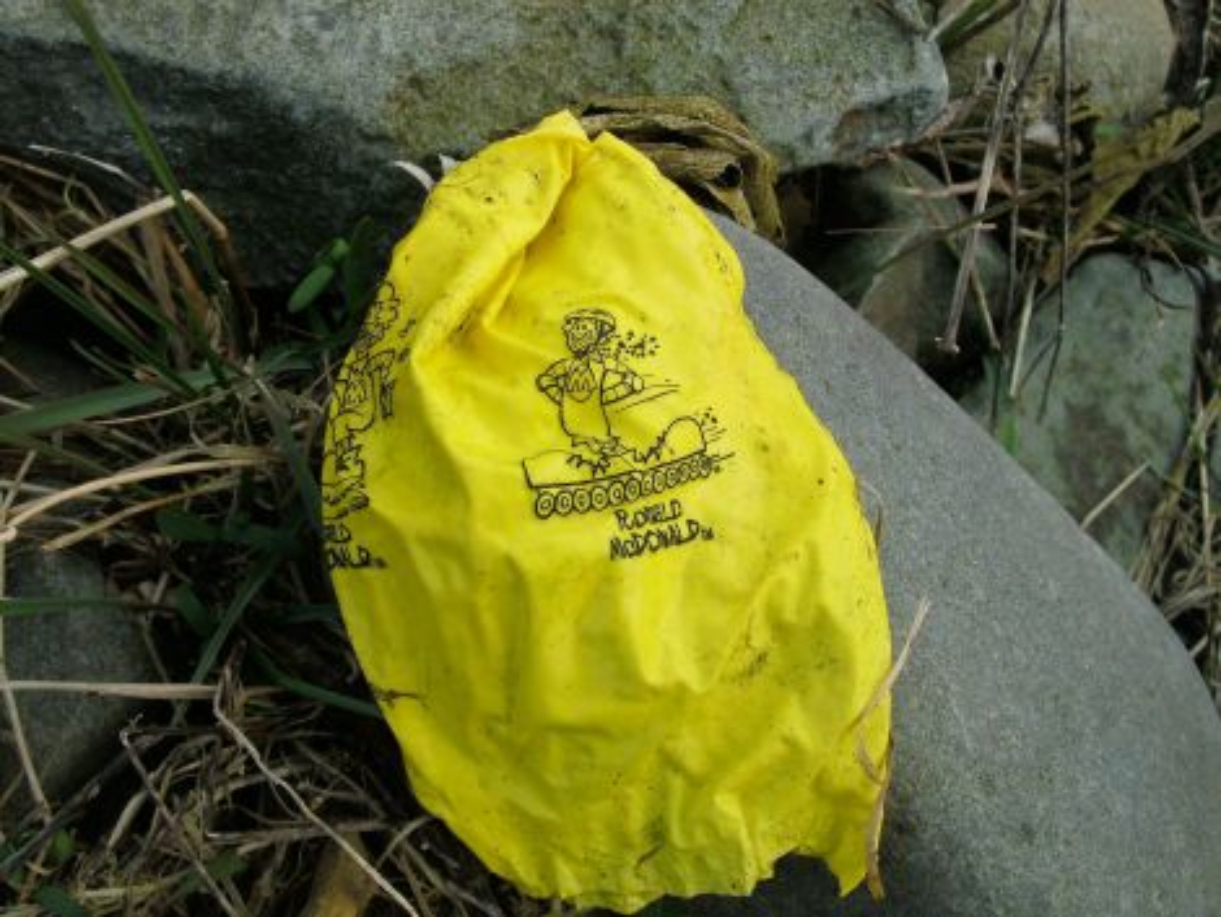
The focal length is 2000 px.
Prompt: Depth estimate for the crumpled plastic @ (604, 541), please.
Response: It's about 46.3 cm away.

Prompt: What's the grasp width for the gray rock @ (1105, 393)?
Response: It's about 7.9 cm across.

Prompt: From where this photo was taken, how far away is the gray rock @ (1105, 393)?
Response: Looks like 71.9 cm.

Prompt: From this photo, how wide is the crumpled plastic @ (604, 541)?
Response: Maybe 12.4 cm.

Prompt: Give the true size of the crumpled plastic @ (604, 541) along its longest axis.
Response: Best guess, 18.4 cm.

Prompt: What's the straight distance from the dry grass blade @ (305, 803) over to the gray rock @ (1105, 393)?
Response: Estimated: 34.9 cm.

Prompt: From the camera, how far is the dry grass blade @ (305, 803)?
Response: 51.0 cm.

